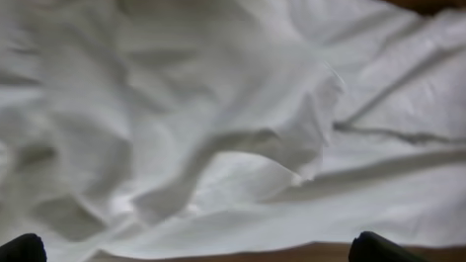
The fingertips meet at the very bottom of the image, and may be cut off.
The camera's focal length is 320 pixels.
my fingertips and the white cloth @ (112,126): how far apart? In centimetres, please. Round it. Roughly 12 centimetres
